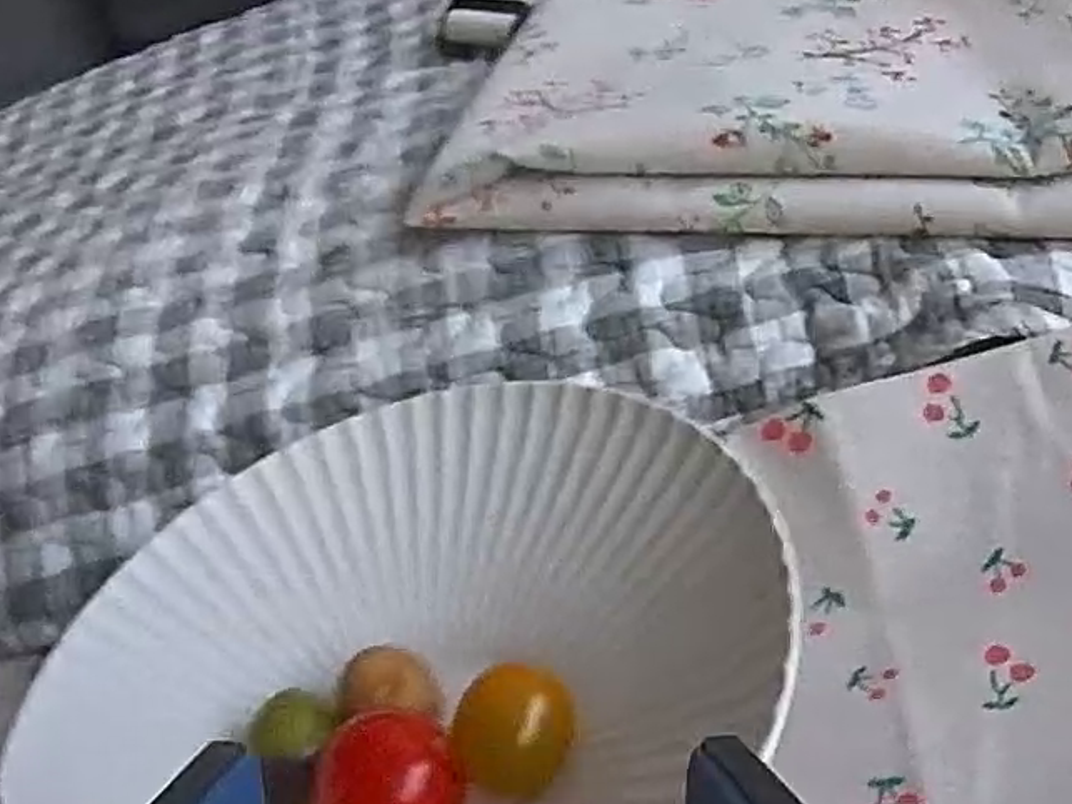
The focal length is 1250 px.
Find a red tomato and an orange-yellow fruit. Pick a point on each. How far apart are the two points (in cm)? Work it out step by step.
Red tomato: at (385, 784), depth ≈ 28.2 cm
Orange-yellow fruit: at (515, 728), depth ≈ 28.9 cm
Gap in the image plane ≈ 3.3 cm
Depth gap = 28.9 - 28.2 = 0.7 cm
Straight-line distance = sqrt(gap in the image plane^2 + depth gap^2) = sqrt(3.3^2 + 0.7^2) = 3.4 cm
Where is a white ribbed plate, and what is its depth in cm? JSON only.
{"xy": [475, 484], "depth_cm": 35.5}
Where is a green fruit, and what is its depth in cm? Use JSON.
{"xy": [289, 723], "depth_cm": 31.3}
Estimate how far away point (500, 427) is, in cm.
35.9
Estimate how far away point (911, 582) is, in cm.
30.2
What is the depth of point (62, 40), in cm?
85.7
